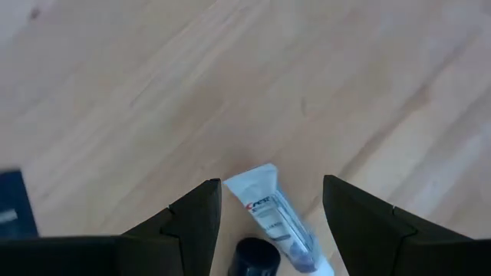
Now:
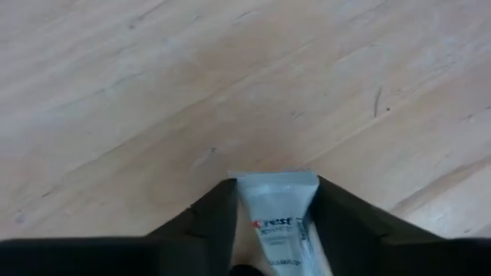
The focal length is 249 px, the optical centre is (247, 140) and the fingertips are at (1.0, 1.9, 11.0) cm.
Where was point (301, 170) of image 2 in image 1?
[264, 164]
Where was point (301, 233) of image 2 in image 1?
[277, 203]
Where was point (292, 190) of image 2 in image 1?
[263, 178]
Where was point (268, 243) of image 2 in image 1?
[259, 217]
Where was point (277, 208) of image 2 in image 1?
[258, 193]
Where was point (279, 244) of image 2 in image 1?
[266, 215]
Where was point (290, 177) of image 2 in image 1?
[258, 172]
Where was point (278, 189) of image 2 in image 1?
[254, 181]
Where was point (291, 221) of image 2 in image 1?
[269, 198]
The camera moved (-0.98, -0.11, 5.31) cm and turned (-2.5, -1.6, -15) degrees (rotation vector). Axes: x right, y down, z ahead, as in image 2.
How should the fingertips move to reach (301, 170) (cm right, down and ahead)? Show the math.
In image 1: (264, 164)
Lens distortion: small
With the camera's turn undone = (264, 164) rotated by (2.5, 1.6, 15) degrees = (265, 158)
Parallax in x = 265 - 301 = -36 px
Pixels from centre = 265 - 247 = 18 px
Depth = (focal length * move right - pixels from centre * move ahead) / parallax = (249 * (-0.98) - 18 * 5.31) / (-36) = (-244.02 - 95.58) / (-36) = -339.6 / (-36) = 9.4 cm
Right of the camera = (x - centre x) * depth / focal length = (301 - 247) * 9.4 / 249 = 2.0 cm
Down from the camera = (y - centre y) * depth / focal length = (170 - 140) * 9.4 / 249 = 1.1 cm
Offset = (right, down, depth) - fingertips = (2.0, 1.1, 9.4) - (1.0, 1.9, 11.0) = (1.0, -0.8, -1.6) cm
Between the fingers? maybe
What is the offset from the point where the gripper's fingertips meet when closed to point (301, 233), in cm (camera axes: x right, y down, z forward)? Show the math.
In image 1: (277, 203)
Lens distortion: small
With the camera's turn undone = (277, 203) rotated by (2.5, 1.6, 15) degrees = (268, 198)
Parallax in y = 198 - 233 = -35 px
Pixels from centre = 198 - 140 = 58 px
Depth = (focal length * move down - pixels from centre * move ahead) / parallax = (249 * (-0.11) - 58 * 5.31) / (-35) = (-27.39 - 307.98) / (-35) = -335.37 / (-35) = 9.6 cm
Right of the camera = (x - centre x) * depth / focal length = (301 - 247) * 9.6 / 249 = 2.1 cm
Down from the camera = (y - centre y) * depth / focal length = (233 - 140) * 9.6 / 249 = 3.6 cm
Offset = (right, down, depth) - fingertips = (2.1, 3.6, 9.6) - (1.0, 1.9, 11.0) = (1.1, 1.7, -1.4) cm
Between the fingers? maybe
